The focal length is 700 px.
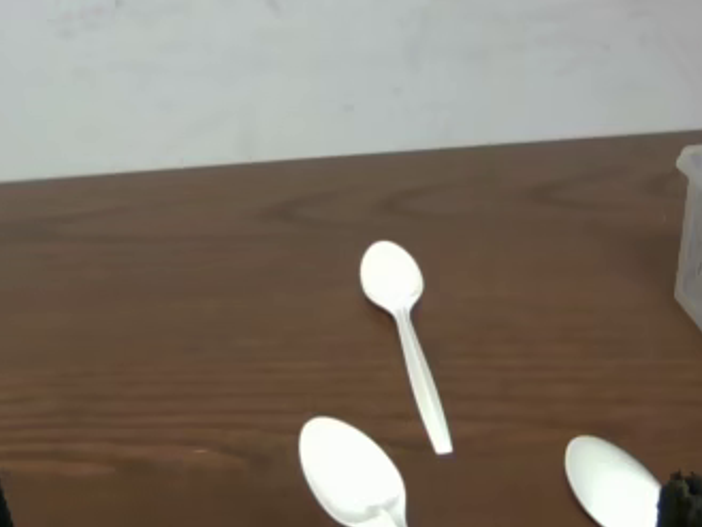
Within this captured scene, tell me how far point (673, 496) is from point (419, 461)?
0.764 feet

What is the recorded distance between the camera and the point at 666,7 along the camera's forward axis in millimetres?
550

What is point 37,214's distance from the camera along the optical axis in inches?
21.75

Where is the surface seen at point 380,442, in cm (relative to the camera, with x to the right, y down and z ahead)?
(1.4, 8.5, 32.8)

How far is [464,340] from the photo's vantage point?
39.0 centimetres

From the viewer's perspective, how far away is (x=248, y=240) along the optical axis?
0.496 meters

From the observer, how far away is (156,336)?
405 millimetres

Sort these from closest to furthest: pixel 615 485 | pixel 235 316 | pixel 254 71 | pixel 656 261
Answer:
pixel 615 485
pixel 235 316
pixel 656 261
pixel 254 71

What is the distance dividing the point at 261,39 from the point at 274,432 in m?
0.334

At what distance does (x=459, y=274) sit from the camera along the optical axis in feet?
1.460

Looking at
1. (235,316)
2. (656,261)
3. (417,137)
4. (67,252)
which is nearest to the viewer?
(235,316)

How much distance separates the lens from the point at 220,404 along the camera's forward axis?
355mm

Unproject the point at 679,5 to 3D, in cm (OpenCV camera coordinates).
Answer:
(25.6, -20.2, 54.9)

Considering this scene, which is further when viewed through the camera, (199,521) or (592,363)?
(592,363)

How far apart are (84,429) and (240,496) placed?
0.314 ft

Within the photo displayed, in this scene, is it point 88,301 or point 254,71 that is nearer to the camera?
point 88,301

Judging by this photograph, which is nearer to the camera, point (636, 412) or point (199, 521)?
point (199, 521)

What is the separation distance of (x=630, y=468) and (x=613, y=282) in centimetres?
15.7

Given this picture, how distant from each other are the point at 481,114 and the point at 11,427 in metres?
0.426

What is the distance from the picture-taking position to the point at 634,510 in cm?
28.3

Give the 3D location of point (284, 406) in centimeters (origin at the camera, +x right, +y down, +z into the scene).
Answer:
(-3.4, 7.3, 35.2)

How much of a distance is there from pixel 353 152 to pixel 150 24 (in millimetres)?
193

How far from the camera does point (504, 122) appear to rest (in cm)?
59.2
